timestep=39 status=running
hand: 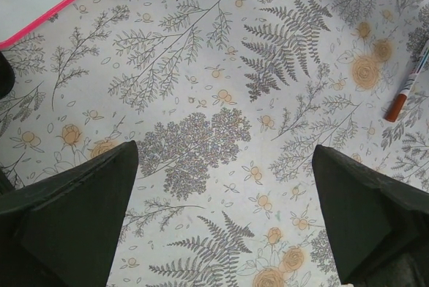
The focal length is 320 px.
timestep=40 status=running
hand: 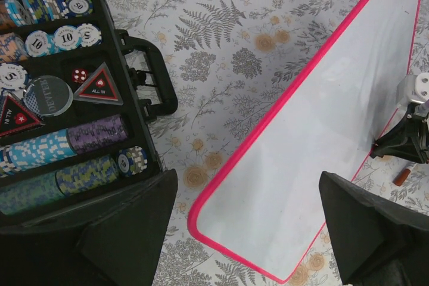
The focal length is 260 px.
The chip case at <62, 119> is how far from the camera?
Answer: 356 millimetres
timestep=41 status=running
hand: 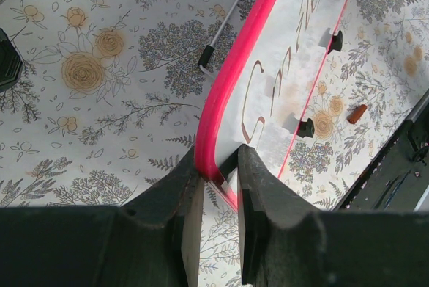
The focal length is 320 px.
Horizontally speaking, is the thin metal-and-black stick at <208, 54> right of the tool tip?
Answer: no
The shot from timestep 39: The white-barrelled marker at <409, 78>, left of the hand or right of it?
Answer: right
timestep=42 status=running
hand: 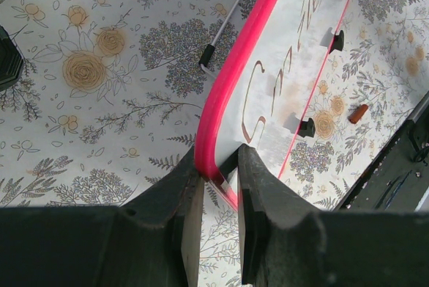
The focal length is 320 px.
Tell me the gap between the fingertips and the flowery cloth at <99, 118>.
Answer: 207 millimetres
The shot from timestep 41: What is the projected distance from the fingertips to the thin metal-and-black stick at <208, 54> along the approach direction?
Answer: 212 millimetres
